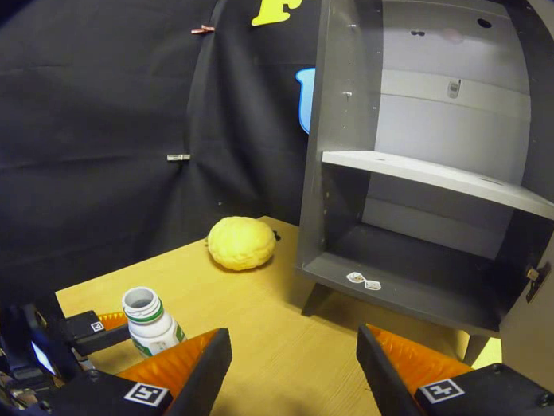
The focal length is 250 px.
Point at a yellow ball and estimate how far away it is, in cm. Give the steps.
Position in the image: (239, 241)
Edge pixels: (206, 243), (275, 243)
Span in pixels = 275 − 206 = 69 px
Real span ≈ 16.5 cm
Distance from the camera = focal length × real span / span in pixels = 250 × 16.5 / 69 = 59.8 cm
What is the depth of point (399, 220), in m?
0.537
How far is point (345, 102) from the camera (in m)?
0.359
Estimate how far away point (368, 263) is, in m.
0.414
